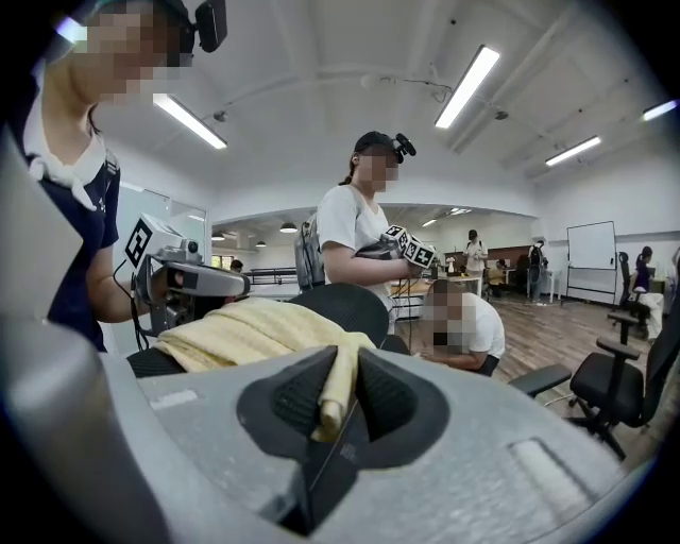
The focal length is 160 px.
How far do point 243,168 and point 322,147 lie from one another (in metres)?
1.91

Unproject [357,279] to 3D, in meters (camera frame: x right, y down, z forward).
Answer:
(0.051, 0.040, 0.523)

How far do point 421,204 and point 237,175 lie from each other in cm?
419.4

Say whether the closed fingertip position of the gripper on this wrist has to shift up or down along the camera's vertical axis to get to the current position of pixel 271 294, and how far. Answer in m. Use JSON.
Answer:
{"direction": "down", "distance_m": 0.293}

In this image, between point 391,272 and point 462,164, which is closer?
point 391,272

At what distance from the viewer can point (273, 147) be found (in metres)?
3.02

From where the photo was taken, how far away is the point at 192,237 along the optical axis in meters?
2.78

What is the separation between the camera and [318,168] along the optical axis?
9.943 ft

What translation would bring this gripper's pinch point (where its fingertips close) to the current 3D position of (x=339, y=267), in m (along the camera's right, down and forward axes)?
(-0.001, -0.055, 0.412)

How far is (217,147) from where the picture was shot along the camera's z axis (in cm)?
174.3

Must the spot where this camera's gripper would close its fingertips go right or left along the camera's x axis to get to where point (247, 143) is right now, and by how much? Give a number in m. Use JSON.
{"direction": "left", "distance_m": 2.111}

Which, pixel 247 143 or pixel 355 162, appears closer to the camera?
pixel 355 162

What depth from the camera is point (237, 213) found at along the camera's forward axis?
3.14 meters

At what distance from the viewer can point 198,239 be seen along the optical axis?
2890 mm

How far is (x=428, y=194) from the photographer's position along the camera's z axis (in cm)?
295.8

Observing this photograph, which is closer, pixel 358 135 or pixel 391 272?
pixel 391 272

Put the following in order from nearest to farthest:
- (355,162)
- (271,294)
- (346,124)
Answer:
(355,162), (271,294), (346,124)

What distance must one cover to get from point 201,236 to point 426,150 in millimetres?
5469

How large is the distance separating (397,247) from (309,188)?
10.018ft

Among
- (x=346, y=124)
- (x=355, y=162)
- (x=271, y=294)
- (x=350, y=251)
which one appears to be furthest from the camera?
(x=346, y=124)

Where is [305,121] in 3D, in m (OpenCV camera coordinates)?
(-0.715, -2.872, 2.467)

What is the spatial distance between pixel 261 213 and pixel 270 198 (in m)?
0.37

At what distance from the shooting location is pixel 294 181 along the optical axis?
3.06 m

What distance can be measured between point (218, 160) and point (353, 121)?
3.37 meters

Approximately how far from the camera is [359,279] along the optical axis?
0.52 m

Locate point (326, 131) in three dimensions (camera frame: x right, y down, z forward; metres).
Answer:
(-0.319, -2.872, 2.769)

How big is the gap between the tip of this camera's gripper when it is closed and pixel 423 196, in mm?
3665
